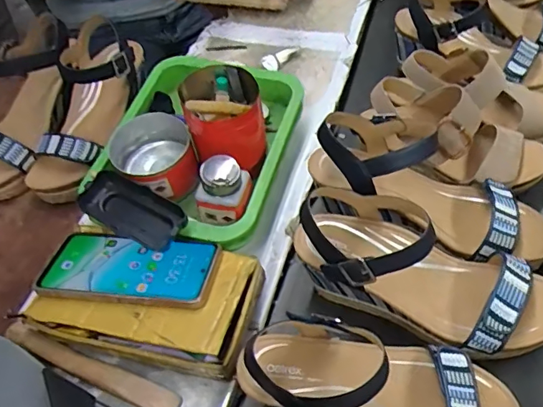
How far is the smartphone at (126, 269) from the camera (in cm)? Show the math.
Edges: (48, 263), (209, 276)
True size parallel to the image plane ≈ 15.7 cm
Size in the image = √((209 − 48)² + (276 − 263)²) = 162 px
Focal length ≈ 490 px
Distance from the camera = focal length × true size / size in the image = 490 × 15.7 / 162 = 47.5 cm
